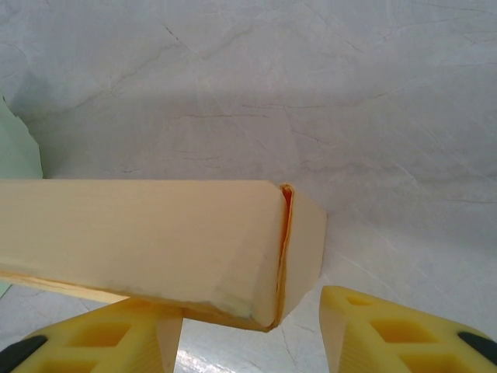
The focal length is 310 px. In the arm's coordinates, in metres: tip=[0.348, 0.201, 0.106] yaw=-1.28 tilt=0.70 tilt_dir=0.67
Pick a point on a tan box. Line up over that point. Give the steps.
Tan box: at (228, 252)
Going straight down, the gripper lands at: (249, 302)
Offset right in the picture: about -0.001 m
Offset up in the picture: about 0.016 m
Picture right, in the arm's axes = (cos(yaw), sin(yaw)) = (cos(-1.28), sin(-1.28)) = (0.287, -0.958)
Picture up, in the arm's axes = (-sin(yaw), cos(yaw)) = (0.958, 0.287)
Move = offset right * picture right + offset up * picture up = -0.001 * (0.287, -0.958) + 0.016 * (0.958, 0.287) = (0.015, 0.006) m
Goal = tip + move = (0.348, 0.201) + (0.015, 0.006) = (0.363, 0.207) m
Distance to move = sqrt(0.015^2 + 0.006^2) = 0.016 m
Lined up before the move (within 0.02 m)? 0.016 < 0.02, so yes
